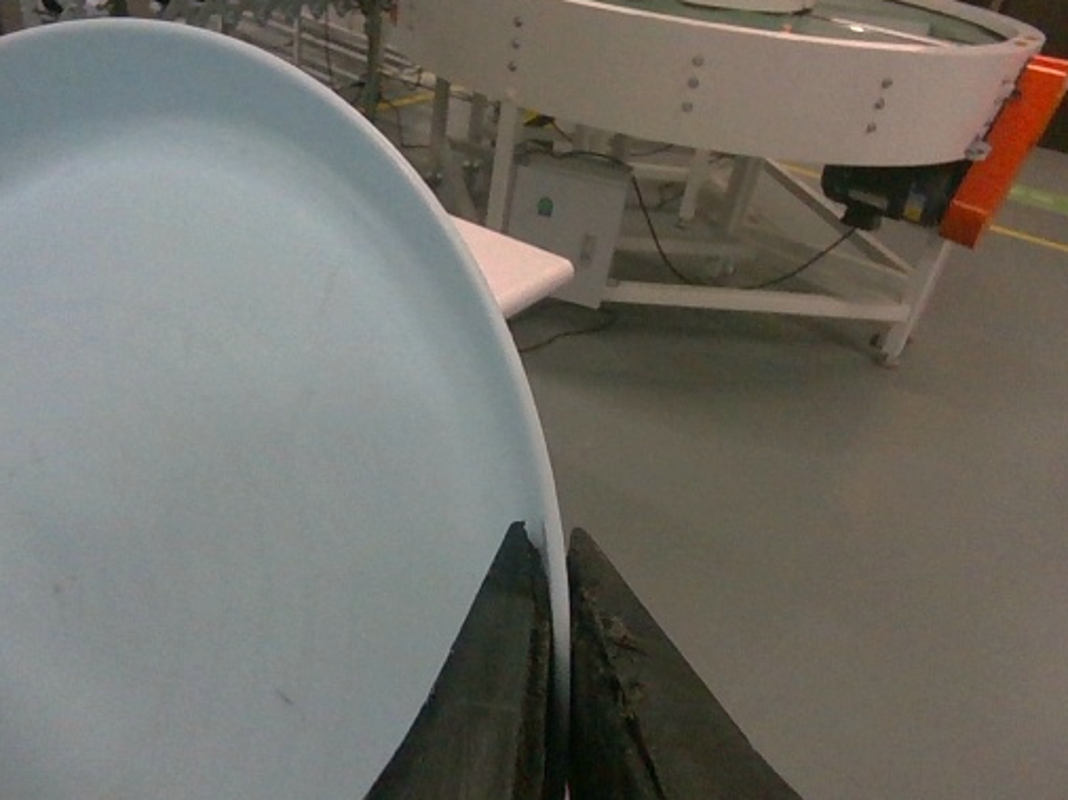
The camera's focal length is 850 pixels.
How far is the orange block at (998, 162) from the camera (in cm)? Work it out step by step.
True size: about 43.9 cm
Endpoints: (955, 241), (1056, 60)
Size in the image = sqrt((1056 - 955)^2 + (241 - 60)^2) = 207 px
Depth = focal length * true size / size in the image = 850 * 43.9 / 207 = 180.3 cm
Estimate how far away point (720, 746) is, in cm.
6.7
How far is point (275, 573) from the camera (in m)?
0.12
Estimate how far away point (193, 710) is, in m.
0.12
